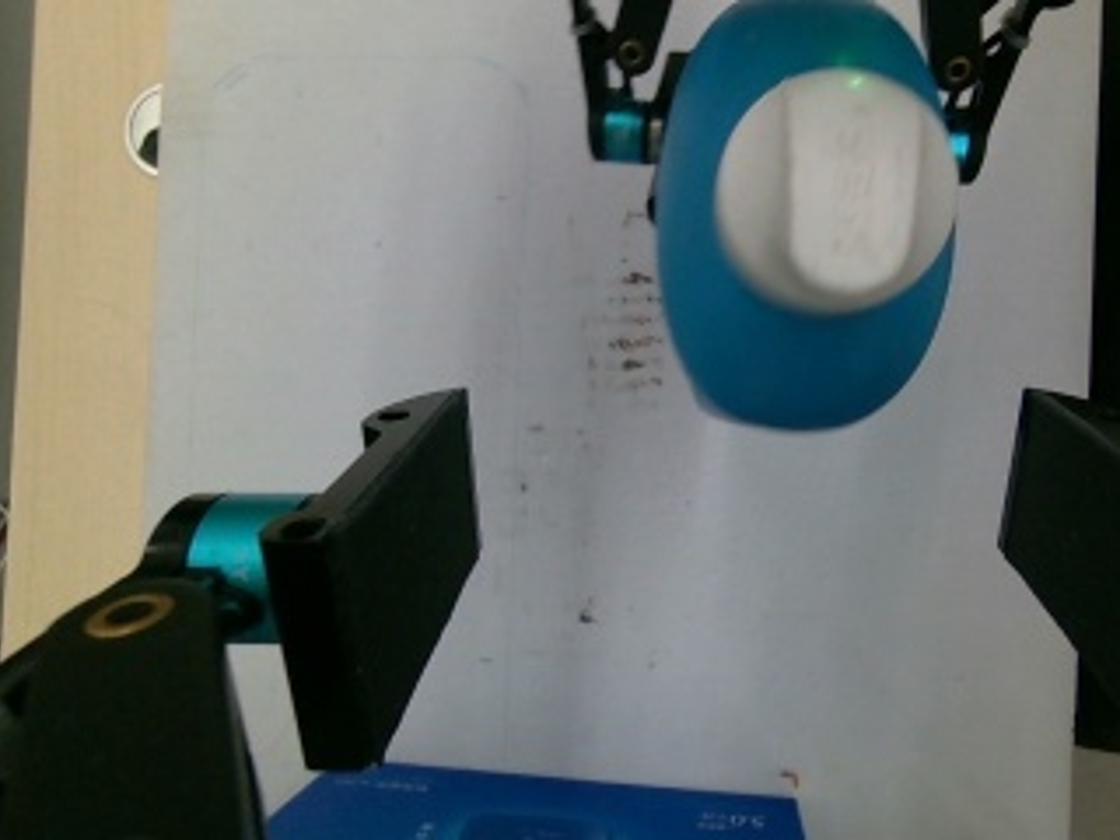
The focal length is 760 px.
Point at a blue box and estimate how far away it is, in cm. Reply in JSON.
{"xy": [390, 803], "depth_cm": 36.5}
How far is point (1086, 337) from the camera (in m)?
0.395
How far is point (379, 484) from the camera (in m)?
0.079
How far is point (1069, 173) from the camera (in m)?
0.396
